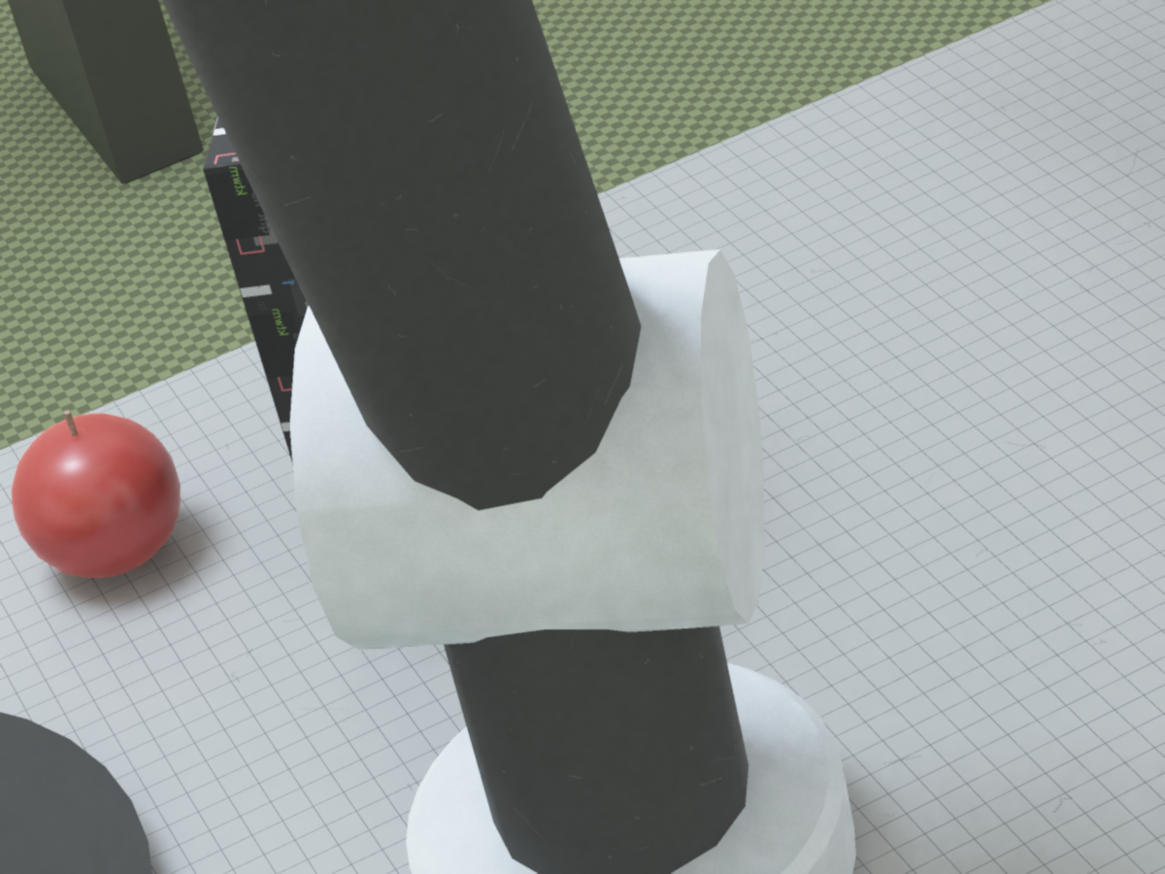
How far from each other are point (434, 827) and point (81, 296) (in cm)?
173.1

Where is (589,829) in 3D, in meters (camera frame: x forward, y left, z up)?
(0.903, -0.002, -0.113)

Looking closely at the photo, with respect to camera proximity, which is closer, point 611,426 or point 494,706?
point 611,426

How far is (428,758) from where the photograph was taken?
103.0 cm

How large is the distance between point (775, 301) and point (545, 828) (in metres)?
0.348

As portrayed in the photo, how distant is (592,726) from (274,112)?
251mm

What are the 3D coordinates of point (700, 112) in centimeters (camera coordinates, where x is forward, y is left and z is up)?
(267.7, -10.1, 27.8)

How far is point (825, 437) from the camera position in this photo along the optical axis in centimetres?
112.9

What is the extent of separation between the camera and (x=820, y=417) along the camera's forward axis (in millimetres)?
1139

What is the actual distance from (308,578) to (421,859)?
200mm

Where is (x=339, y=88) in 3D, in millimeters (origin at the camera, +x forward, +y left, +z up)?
(684, 53, 76)

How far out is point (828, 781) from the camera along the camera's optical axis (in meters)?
0.936

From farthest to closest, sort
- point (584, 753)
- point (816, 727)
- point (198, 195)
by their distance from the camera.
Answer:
point (198, 195) > point (816, 727) > point (584, 753)

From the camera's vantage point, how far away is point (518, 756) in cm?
89.4

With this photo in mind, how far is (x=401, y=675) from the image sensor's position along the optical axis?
1.067 m

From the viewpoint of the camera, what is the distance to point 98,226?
8.895ft

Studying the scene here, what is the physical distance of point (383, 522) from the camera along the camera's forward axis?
32.68 inches

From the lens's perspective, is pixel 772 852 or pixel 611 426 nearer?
pixel 611 426

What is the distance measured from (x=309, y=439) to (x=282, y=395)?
0.727 feet

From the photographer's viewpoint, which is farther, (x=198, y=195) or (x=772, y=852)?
(x=198, y=195)

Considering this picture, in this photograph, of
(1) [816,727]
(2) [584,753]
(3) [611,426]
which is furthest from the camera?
(1) [816,727]

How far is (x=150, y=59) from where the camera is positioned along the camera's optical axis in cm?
270.9
